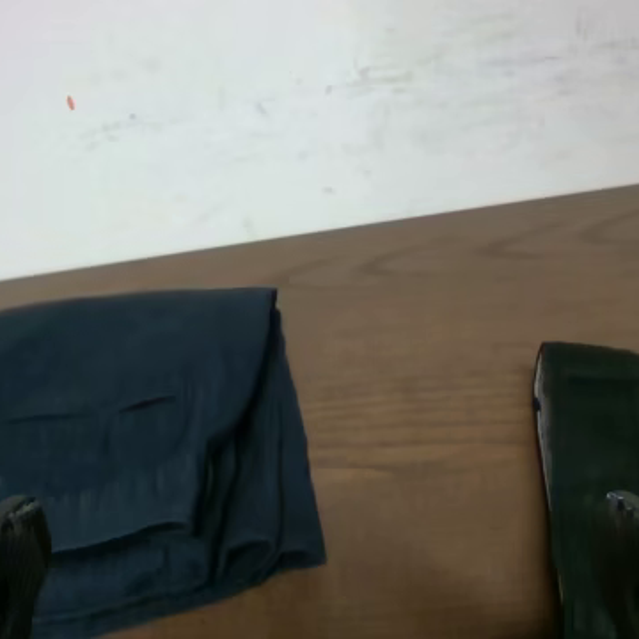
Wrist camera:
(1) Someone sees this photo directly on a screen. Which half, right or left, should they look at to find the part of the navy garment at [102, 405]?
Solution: Left
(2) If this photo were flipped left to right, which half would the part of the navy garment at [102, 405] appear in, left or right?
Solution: Right
